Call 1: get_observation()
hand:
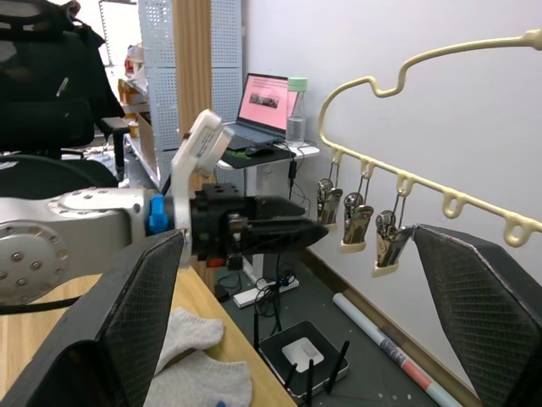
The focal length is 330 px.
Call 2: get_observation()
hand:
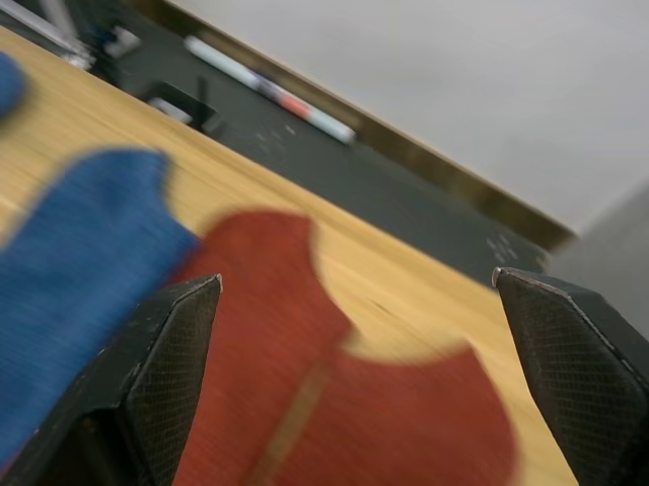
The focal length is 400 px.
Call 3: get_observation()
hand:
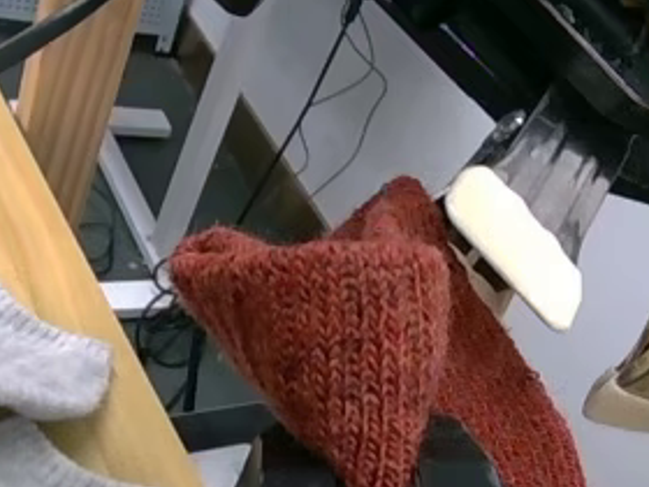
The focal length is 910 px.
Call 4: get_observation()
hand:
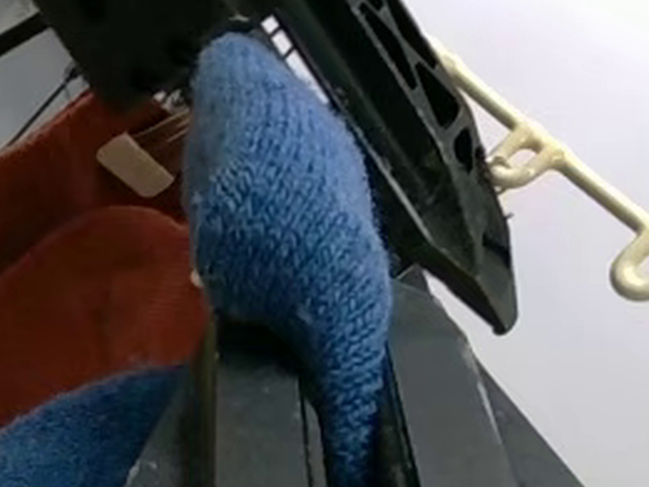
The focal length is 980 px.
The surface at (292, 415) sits 7 cm from the camera.
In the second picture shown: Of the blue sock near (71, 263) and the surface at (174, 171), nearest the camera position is the blue sock near (71, 263).
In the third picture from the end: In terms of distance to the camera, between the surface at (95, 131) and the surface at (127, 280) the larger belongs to the surface at (95, 131).
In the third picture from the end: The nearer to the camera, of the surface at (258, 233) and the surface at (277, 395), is the surface at (277, 395).
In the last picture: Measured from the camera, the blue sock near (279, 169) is 8 cm away.
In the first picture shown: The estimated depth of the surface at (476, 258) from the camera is 7 cm.
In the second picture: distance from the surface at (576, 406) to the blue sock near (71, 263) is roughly 21 cm
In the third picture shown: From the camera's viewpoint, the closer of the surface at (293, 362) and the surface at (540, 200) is the surface at (293, 362).
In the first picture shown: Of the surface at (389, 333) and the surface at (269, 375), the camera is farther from the surface at (389, 333).
